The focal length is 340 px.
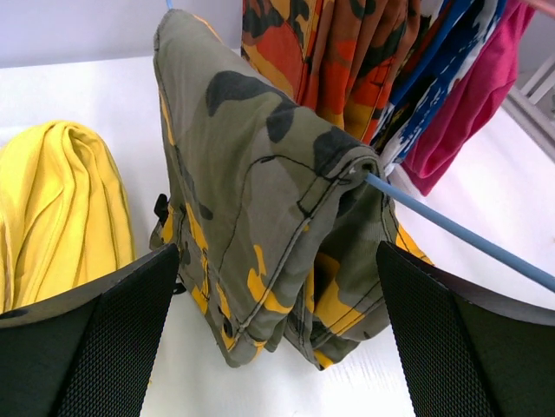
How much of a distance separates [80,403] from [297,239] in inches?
3.83

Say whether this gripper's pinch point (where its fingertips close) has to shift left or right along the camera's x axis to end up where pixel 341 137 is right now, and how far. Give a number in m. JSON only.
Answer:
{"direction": "right", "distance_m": 0.027}

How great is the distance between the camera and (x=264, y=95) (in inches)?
6.78

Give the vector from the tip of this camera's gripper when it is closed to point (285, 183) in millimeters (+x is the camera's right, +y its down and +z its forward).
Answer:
(4, -30, 0)

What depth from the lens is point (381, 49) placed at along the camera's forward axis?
263mm

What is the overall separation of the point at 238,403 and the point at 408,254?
285 millimetres

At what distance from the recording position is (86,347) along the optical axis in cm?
8.2

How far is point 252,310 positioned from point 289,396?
181 mm

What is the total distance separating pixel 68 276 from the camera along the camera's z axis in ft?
0.84

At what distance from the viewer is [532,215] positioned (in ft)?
1.62

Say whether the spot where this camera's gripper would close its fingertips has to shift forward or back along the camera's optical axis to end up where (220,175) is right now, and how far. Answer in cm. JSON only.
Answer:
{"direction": "forward", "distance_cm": 4.6}

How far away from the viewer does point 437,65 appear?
0.31m

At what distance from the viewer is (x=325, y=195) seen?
13.6cm

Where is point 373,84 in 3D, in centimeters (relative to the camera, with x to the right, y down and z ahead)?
(7.9, -10.8, 28.8)

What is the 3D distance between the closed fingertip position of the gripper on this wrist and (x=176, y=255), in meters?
0.04

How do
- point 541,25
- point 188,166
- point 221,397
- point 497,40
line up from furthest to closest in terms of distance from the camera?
point 541,25
point 221,397
point 497,40
point 188,166

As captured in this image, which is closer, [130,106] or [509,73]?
[509,73]

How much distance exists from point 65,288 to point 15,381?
222 mm

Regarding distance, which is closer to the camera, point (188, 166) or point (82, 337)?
point (82, 337)

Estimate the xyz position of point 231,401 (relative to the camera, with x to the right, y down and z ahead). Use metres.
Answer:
(-0.049, 0.189, 0.334)

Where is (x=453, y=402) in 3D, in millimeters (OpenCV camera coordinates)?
(45, 50, 88)

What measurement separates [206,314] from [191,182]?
169 mm

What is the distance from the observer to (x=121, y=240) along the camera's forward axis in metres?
0.28

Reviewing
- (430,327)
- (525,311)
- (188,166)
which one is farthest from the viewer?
(188,166)

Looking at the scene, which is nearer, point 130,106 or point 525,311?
point 525,311

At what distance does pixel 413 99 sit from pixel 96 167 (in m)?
0.31

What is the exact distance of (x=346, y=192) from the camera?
14.9cm
